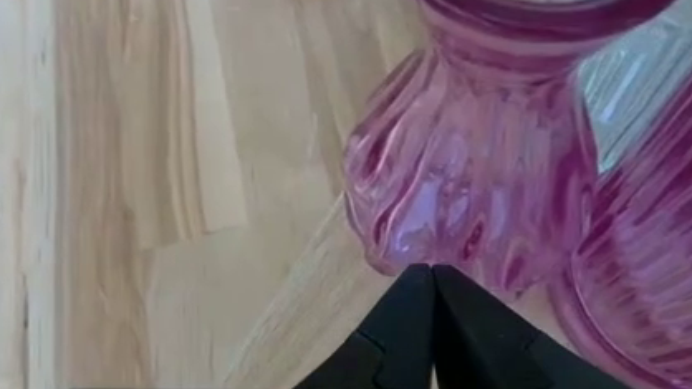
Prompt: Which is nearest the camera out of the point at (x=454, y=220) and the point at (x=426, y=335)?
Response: the point at (x=426, y=335)

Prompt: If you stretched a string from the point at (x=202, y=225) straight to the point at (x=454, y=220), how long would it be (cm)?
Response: 11.0 cm

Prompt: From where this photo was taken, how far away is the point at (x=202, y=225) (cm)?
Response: 22.0 cm

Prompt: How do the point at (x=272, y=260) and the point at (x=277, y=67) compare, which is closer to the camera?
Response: the point at (x=272, y=260)

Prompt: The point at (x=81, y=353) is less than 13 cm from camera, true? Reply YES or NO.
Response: NO

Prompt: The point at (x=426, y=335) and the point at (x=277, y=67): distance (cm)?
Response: 19.7 cm

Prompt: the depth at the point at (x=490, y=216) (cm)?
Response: 15.4 cm

